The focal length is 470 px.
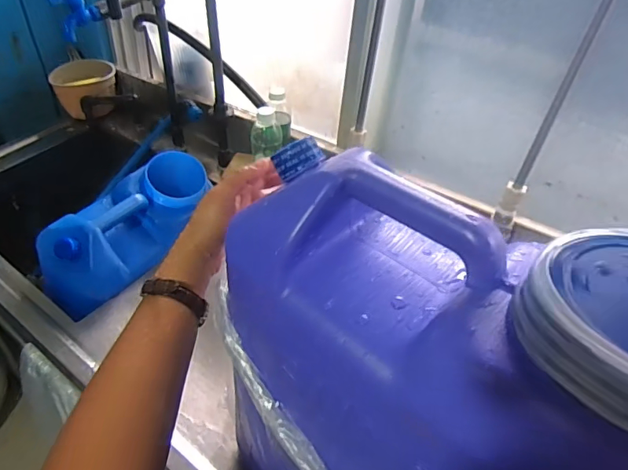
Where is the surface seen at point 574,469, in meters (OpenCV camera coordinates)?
(0.122, 0.113, 0.251)

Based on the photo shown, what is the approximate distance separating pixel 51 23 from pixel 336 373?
1237 mm

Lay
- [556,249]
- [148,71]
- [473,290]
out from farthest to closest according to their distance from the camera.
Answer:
[148,71]
[473,290]
[556,249]

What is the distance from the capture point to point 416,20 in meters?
0.834

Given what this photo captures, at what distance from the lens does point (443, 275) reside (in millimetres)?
352

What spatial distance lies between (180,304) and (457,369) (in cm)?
21.8

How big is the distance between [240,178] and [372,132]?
0.598 m

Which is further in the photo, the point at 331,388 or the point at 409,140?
the point at 409,140

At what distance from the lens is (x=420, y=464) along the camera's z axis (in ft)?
0.977

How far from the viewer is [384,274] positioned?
346 millimetres

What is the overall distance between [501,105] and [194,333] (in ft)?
2.119

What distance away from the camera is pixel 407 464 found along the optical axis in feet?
1.005

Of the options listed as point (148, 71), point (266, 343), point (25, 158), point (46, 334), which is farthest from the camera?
point (148, 71)

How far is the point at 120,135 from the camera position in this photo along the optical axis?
47.47 inches

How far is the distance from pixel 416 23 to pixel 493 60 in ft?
0.473

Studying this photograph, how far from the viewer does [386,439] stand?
0.311 m

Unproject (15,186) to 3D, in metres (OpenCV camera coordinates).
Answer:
(-0.726, -0.119, 1.040)

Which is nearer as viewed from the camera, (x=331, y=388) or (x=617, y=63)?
(x=331, y=388)

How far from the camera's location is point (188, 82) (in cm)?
108.3

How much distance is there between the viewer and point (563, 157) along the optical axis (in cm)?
82.1

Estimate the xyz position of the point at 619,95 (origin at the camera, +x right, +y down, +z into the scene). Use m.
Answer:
(0.417, -0.196, 0.733)

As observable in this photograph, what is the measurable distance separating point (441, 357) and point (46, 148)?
1151mm

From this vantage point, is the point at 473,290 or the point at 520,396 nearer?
the point at 520,396
